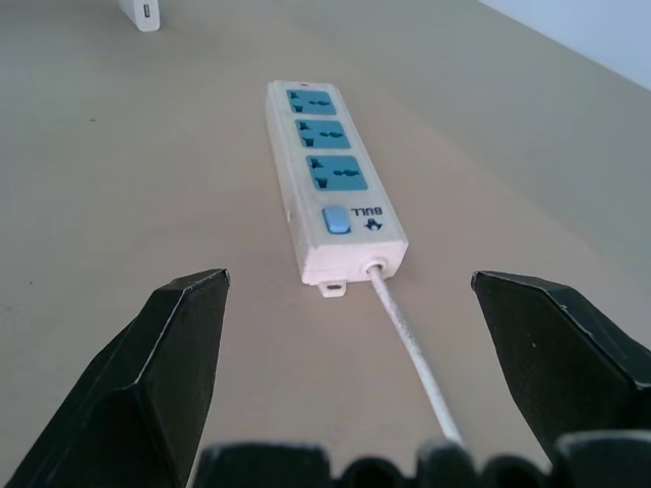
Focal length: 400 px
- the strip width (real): 59 millimeters
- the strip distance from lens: 230 millimeters
